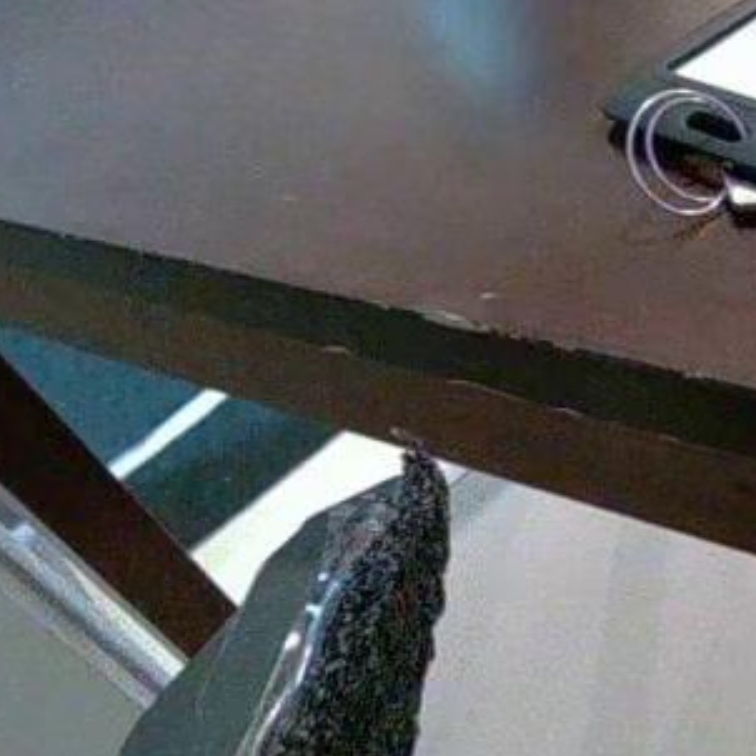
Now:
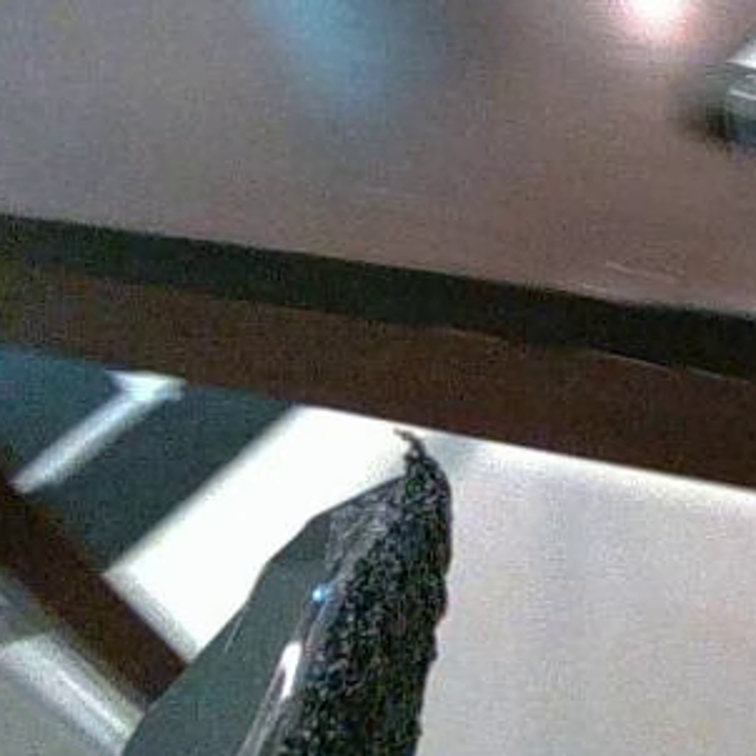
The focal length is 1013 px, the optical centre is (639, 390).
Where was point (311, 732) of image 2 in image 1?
on the gripper
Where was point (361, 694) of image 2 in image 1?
on the gripper
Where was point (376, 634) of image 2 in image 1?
on the gripper
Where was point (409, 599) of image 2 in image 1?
on the gripper
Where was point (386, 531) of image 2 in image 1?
on the gripper
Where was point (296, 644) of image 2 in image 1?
on the gripper
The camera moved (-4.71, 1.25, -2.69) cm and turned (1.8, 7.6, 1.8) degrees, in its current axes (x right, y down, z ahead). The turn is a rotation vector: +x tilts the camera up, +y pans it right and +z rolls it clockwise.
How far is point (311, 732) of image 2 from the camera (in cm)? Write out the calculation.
In image 1: it moves with the camera, so can't triangulate
Depth by eye ~ 7.3 cm
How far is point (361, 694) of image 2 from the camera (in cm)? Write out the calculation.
In image 1: it moves with the camera, so can't triangulate
Depth by eye ~ 8.2 cm
